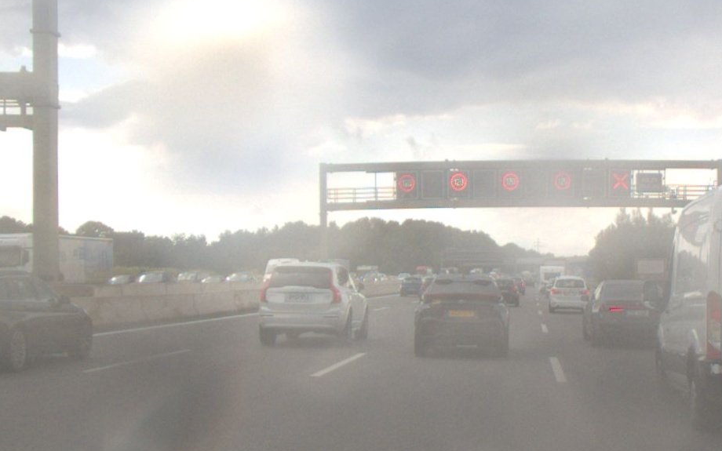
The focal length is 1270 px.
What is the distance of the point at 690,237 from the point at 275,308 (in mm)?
12787

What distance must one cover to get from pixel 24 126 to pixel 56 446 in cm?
2849

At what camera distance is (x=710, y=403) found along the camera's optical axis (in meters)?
11.5

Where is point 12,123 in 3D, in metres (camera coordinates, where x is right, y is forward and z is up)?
(-10.23, 38.74, 2.84)

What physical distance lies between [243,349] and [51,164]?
13998 millimetres

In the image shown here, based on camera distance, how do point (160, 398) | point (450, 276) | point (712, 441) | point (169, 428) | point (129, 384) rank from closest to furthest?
point (712, 441) < point (169, 428) < point (160, 398) < point (129, 384) < point (450, 276)

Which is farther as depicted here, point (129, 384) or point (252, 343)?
point (252, 343)

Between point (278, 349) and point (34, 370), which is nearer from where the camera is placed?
point (34, 370)

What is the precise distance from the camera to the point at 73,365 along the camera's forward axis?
2158 centimetres

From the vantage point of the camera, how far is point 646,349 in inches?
1074

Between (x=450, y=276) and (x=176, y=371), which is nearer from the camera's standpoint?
(x=176, y=371)

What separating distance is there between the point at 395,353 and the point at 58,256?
15.5 metres

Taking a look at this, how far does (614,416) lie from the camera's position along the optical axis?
14.2 meters

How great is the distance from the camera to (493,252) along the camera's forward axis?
74.5 ft

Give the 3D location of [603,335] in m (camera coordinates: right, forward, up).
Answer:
(5.35, 27.56, -2.31)

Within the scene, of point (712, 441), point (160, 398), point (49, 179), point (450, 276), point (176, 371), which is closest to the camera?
point (712, 441)

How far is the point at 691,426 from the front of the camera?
13007mm

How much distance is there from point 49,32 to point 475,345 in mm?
19919

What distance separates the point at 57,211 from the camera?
123ft

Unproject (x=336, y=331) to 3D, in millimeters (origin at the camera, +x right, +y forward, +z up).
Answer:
(-498, 25900, -2052)

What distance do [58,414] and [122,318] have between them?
2280 cm

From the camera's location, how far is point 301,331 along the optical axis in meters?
25.5

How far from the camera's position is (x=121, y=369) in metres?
21.2
